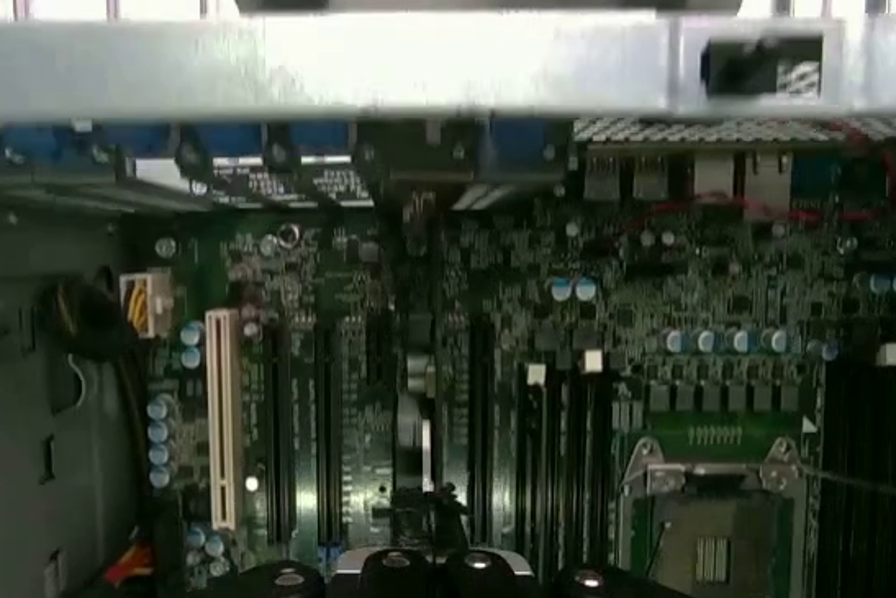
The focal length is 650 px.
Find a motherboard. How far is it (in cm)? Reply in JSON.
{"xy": [590, 354], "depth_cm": 24.0}
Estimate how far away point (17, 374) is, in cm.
18.9
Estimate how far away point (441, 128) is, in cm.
14.3
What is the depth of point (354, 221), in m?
0.256
